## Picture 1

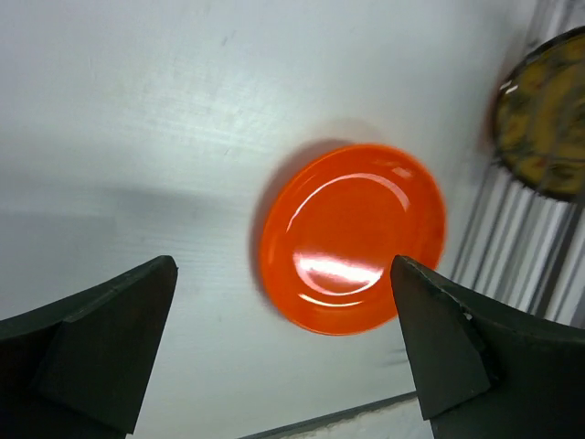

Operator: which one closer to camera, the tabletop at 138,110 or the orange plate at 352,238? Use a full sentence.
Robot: Of the tabletop at 138,110 and the orange plate at 352,238, the one in front from the camera's view is the tabletop.
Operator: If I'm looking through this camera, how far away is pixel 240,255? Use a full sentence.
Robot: Relative to the camera, pixel 240,255 sits at a depth of 0.242 metres.
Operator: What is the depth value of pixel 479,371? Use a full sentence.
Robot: Pixel 479,371 appears at a camera distance of 0.078 metres.
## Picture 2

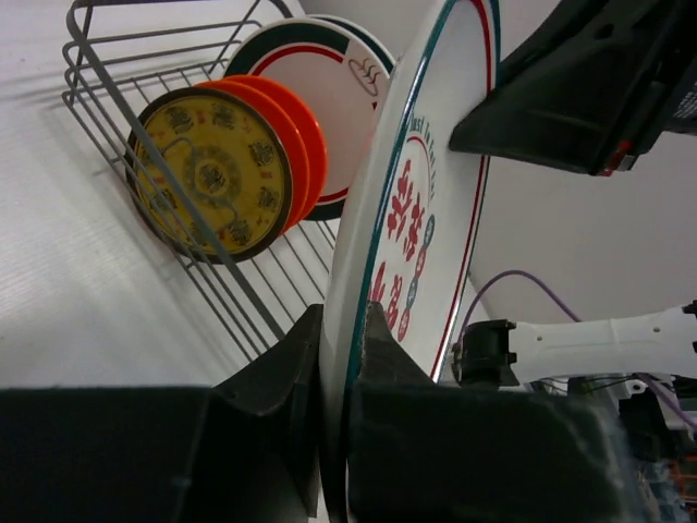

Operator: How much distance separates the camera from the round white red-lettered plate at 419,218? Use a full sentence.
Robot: The distance between the lens and the round white red-lettered plate at 419,218 is 0.184 metres.
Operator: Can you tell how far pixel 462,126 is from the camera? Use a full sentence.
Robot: Pixel 462,126 is at a depth of 0.195 metres.
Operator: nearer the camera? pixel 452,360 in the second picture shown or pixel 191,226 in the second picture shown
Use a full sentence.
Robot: Between pixel 191,226 in the second picture shown and pixel 452,360 in the second picture shown, the nearer to the camera turns out to be pixel 191,226 in the second picture shown.
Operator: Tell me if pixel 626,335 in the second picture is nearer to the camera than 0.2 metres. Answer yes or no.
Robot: No
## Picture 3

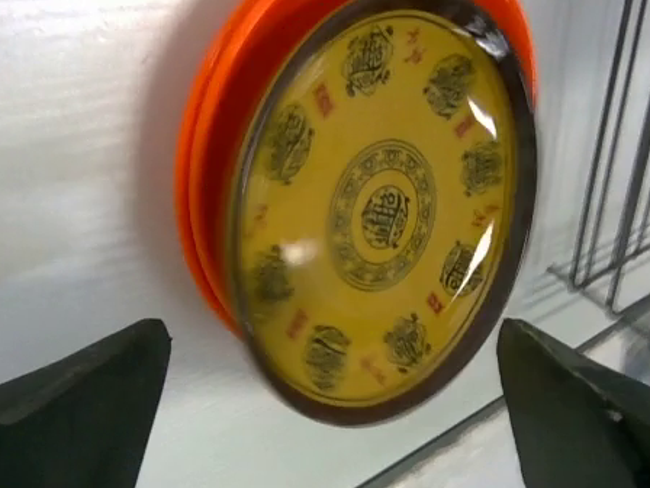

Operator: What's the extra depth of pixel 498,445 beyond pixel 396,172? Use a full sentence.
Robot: The additional distance from the camera to pixel 498,445, beyond pixel 396,172, is 0.164 metres.
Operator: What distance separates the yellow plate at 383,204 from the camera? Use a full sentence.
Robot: In this image, the depth of the yellow plate at 383,204 is roughly 0.200 metres.
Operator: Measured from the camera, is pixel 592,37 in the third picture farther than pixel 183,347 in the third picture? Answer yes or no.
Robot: Yes
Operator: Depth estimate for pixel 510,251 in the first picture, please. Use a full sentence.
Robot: From the look of it, pixel 510,251 in the first picture is 0.440 metres from the camera.
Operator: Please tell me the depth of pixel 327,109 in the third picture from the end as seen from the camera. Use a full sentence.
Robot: The distance between the lens and pixel 327,109 in the third picture from the end is 0.246 metres.
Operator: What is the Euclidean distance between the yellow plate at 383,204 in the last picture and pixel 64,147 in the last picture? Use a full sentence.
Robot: The actual distance between the yellow plate at 383,204 in the last picture and pixel 64,147 in the last picture is close to 0.101 metres.
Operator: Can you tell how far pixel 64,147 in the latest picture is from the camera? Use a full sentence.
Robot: The photo places pixel 64,147 in the latest picture at a depth of 0.156 metres.
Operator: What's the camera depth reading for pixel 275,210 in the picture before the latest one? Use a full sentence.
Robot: From the lens, pixel 275,210 in the picture before the latest one is about 0.365 metres away.
